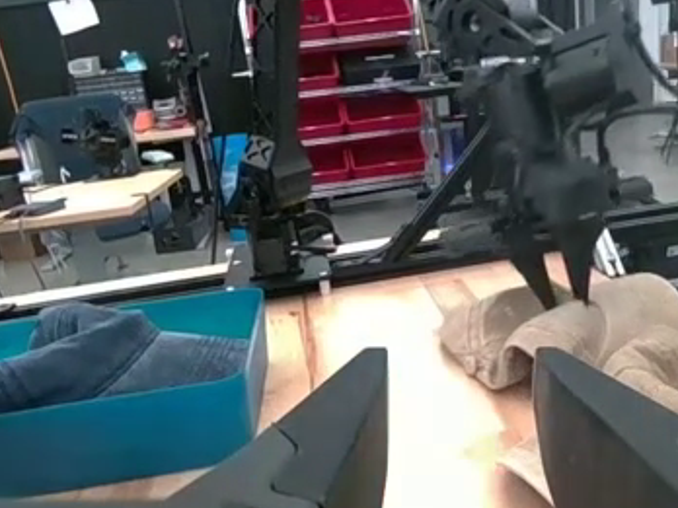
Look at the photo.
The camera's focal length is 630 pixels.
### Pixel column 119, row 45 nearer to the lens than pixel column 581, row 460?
No.

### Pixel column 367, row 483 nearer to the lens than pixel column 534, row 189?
Yes.

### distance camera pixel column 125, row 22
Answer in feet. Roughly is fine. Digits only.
16

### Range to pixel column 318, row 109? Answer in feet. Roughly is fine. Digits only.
16

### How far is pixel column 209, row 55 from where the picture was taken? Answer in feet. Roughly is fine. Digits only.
16

